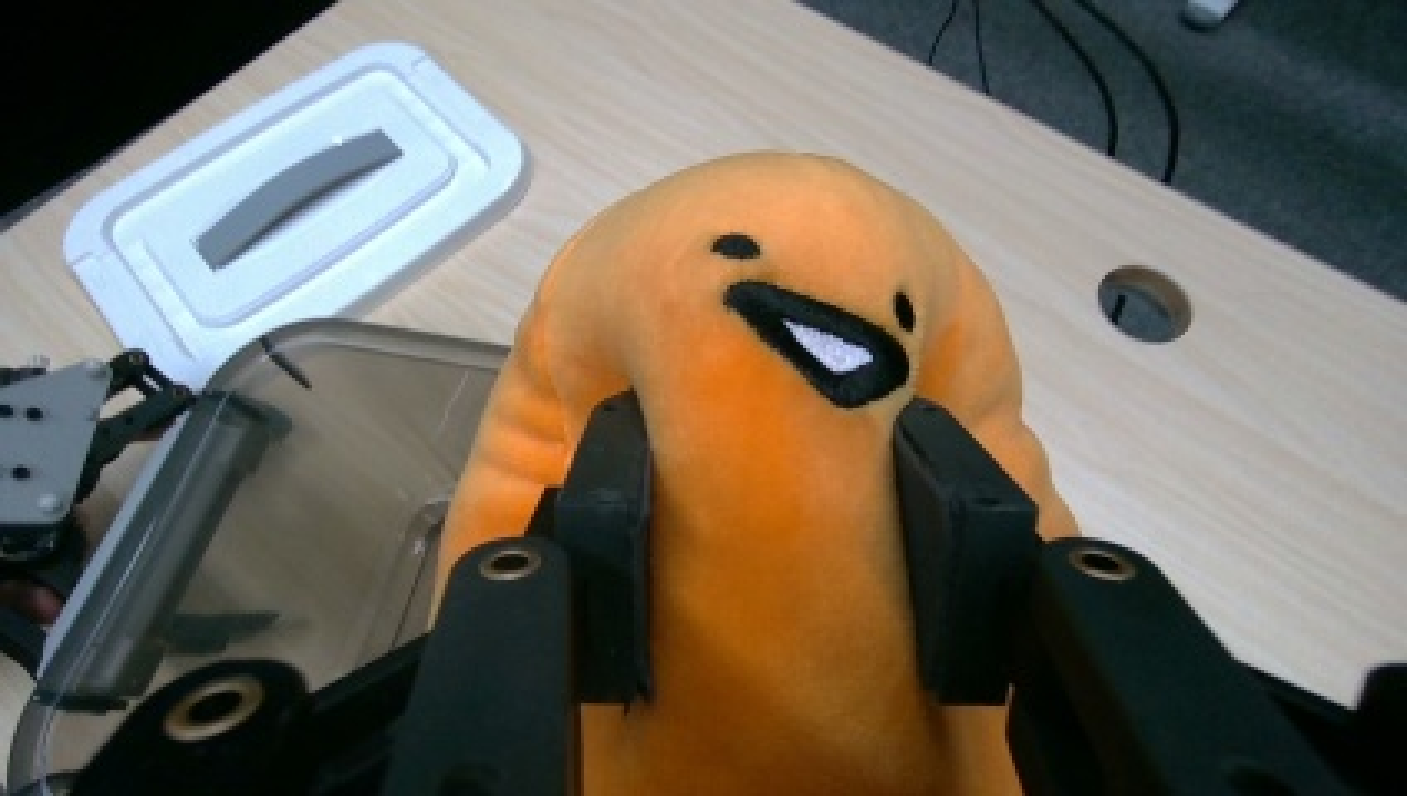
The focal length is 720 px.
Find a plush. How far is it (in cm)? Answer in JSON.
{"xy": [764, 293], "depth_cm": 8.1}
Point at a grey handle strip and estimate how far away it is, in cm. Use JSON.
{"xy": [343, 160], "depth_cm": 42.8}
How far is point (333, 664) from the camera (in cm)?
32.2
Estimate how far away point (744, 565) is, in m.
0.079
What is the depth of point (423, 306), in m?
0.401
